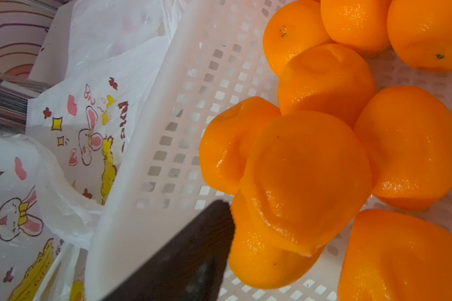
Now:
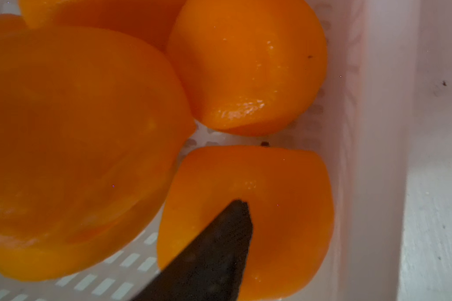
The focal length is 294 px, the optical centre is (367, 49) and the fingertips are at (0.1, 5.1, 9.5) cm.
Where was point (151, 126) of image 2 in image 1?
[356, 184]
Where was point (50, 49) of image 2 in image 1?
[310, 126]
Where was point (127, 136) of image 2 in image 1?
[342, 188]
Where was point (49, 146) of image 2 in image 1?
[309, 184]
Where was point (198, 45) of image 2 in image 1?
[380, 133]
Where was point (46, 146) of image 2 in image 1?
[308, 184]
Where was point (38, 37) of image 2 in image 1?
[305, 116]
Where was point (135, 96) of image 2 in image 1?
[347, 162]
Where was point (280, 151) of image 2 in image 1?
[428, 224]
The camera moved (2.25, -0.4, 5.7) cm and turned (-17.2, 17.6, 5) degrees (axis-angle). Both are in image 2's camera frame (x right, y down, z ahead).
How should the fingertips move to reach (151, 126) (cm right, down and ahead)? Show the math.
In image 1: (356, 184)
Lens distortion: small
Without the rotation = (356, 184) rotated by (17.2, -17.6, -5) degrees = (274, 96)
Parallax in x = 274 − 151 = 123 px
Pixels from centre = 274 − 367 = -93 px
Depth = (focal length × move right − pixels from centre × move ahead) / parallax = (294 × 2.25 − (-93) × 5.7) / 123 = (661.5 − (-530.1)) / 123 = 1191.6 / 123 = 9.7 cm
Right of the camera ≈ -7.1 cm
Down from the camera ≈ 2.3 cm
From the fingertips = (right, down, depth) − fingertips = (-7.1, 2.3, 9.7) − (0.1, 5.1, 9.5) = (-7.2, -2.8, 0.2) cm
Would closing now pinch that exact spot? no
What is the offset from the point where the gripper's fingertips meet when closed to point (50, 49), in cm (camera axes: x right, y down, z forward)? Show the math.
In image 1: (310, 126)
Lens distortion: small
Without the rotation = (310, 126) rotated by (17.2, -17.6, -5) degrees = (215, 48)
Parallax in x = 215 − 50 = 165 px
Pixels from centre = 215 − 367 = -152 px
Depth = (focal length × move right − pixels from centre × move ahead) / parallax = (294 × 2.25 − (-152) × 5.7) / 165 = (661.5 − (-866.4)) / 165 = 1527.9 / 165 = 9.3 cm
Right of the camera = (x − centre x) × depth / focal length = (50 − 367) × 9.3 / 294 = -10.0 cm
Down from the camera = (y − centre y) × depth / focal length = (49 − 49) × 9.3 / 294 = 0.0 cm
From the fingertips = (right, down, depth) − fingertips = (-10.0, 0.0, 9.3) − (0.1, 5.1, 9.5) = (-10.1, -5.1, -0.2) cm
Would closing now pinch that exact spot? no
